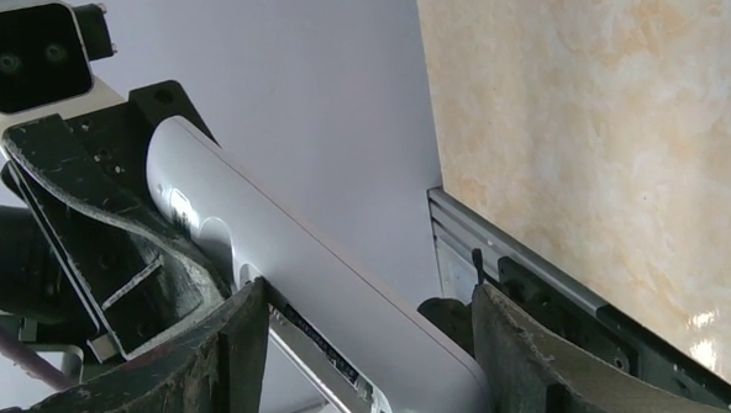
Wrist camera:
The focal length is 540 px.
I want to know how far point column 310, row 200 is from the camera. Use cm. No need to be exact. 70 centimetres, roughly.
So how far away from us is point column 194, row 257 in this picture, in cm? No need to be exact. Depth: 16 centimetres.
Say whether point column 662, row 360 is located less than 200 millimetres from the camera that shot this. Nope.
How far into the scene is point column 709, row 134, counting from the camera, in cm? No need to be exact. Approximately 28 centimetres.
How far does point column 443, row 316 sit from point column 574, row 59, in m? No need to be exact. Best guess: 0.23 metres.
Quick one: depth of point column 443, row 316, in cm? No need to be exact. That's 45 centimetres.
